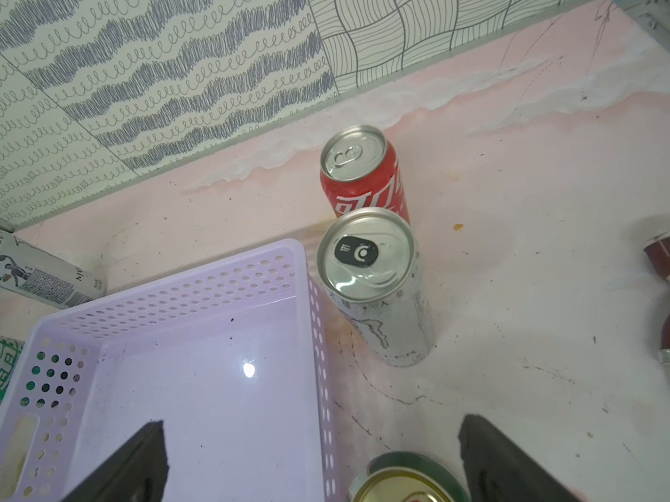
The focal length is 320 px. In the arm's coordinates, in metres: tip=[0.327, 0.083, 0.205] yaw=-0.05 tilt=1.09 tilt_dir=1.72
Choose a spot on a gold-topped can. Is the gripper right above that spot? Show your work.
Gold-topped can: at (407, 501)
Going straight down, the gripper lands at: (372, 454)
Error right in the image: about 0.015 m
Error up in the image: about -0.017 m
Image right, in the arm's axes = (cos(yaw), sin(yaw)) = (cos(-0.05), sin(-0.05)) = (0.999, -0.050)
Image up, in the arm's axes = (-sin(yaw), cos(yaw)) = (0.050, 0.999)
Move = error right * image right + error up * image up = 0.015 * (0.999, -0.050) + (-0.017) * (0.050, 0.999) = (0.014, -0.018) m
Target = tip + move = (0.327, 0.083) + (0.014, -0.018) = (0.341, 0.065) m
Distance to move = sqrt(0.014^2 + (-0.018)^2) = 0.023 m
Lined up (within 0.02 m)? 0.023 >= 0.02, so no
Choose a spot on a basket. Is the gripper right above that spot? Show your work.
Basket: at (197, 350)
Going straight down, the gripper lands at: (372, 454)
Error right in the image: about -0.211 m
Error up in the image: about 0.104 m
Image right, in the arm's axes = (cos(yaw), sin(yaw)) = (cos(-0.05), sin(-0.05)) = (0.999, -0.050)
Image up, in the arm's axes = (-sin(yaw), cos(yaw)) = (0.050, 0.999)
Move = error right * image right + error up * image up = -0.211 * (0.999, -0.050) + 0.104 * (0.050, 0.999) = (-0.206, 0.114) m
Target = tip + move = (0.327, 0.083) + (-0.206, 0.114) = (0.121, 0.197) m
Distance to move = sqrt((-0.206)^2 + 0.114^2) = 0.235 m
Lined up (within 0.02 m)? 0.235 >= 0.02, so no
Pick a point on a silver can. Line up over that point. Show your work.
Silver can: at (369, 258)
Going straight down, the gripper lands at: (372, 454)
Error right in the image: about 0.016 m
Error up in the image: about 0.082 m
Image right, in the arm's axes = (cos(yaw), sin(yaw)) = (cos(-0.05), sin(-0.05)) = (0.999, -0.050)
Image up, in the arm's axes = (-sin(yaw), cos(yaw)) = (0.050, 0.999)
Move = error right * image right + error up * image up = 0.016 * (0.999, -0.050) + 0.082 * (0.050, 0.999) = (0.020, 0.081) m
Target = tip + move = (0.327, 0.083) + (0.020, 0.081) = (0.347, 0.164) m
Distance to move = sqrt(0.020^2 + 0.081^2) = 0.083 m
Already lined up (within 0.02 m)? 0.083 >= 0.02, so no
